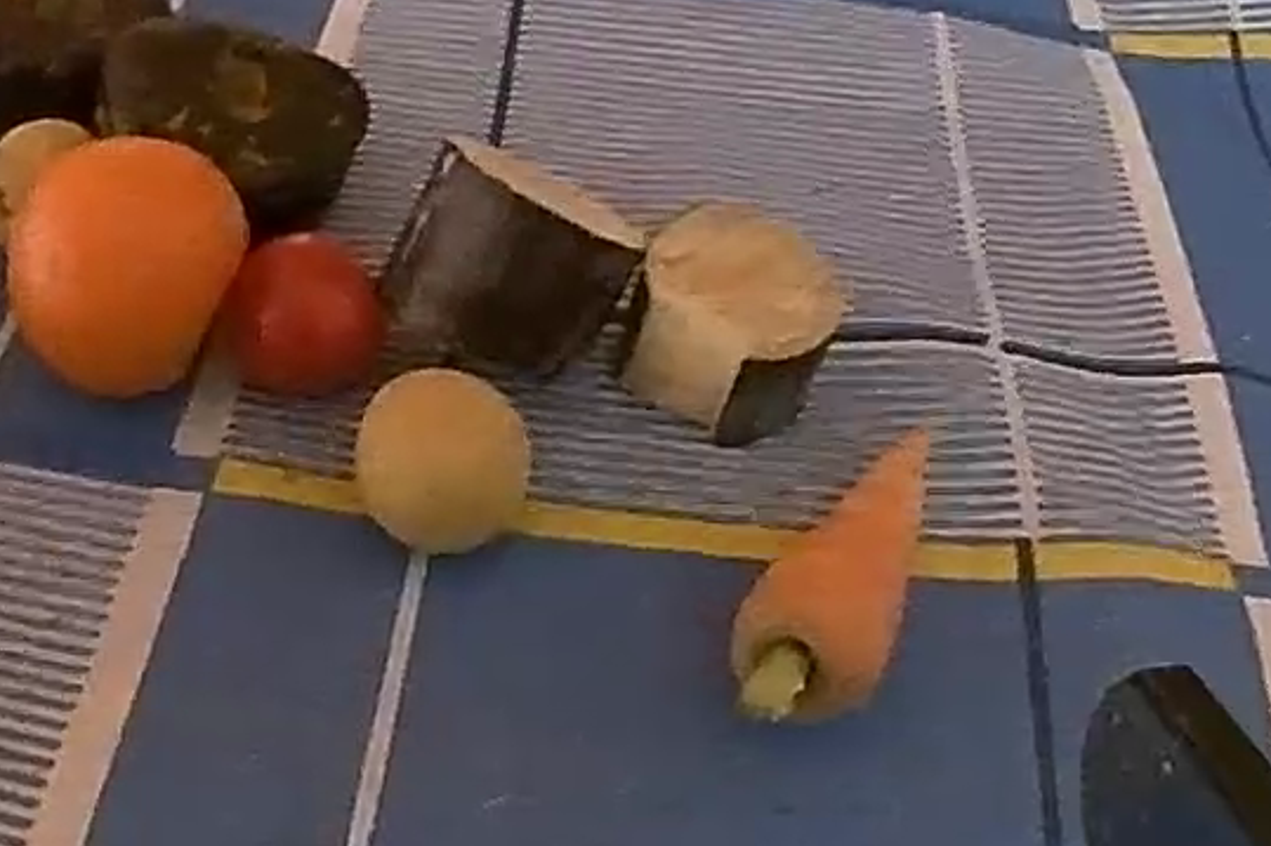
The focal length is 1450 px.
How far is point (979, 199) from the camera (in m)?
0.27
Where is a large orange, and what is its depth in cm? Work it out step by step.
Position in the image: (128, 241)
Edges: (64, 380), (173, 143)
Span in the image = sqrt((173 - 64)^2 + (380 - 143)^2) = 261 px
Physical span ≈ 4.0 cm
Distance from the camera = focal length * physical span / span in the image = 1450 * 4.0 / 261 = 22.2 cm
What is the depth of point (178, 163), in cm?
22.0
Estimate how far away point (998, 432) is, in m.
0.23
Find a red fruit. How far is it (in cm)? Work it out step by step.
Position in the image: (298, 326)
Edges: (222, 314), (383, 314)
Span in the image = 383 - 222 = 161 px
Physical span ≈ 2.5 cm
Distance from the camera = focal length * physical span / span in the image = 1450 * 2.5 / 161 = 22.5 cm
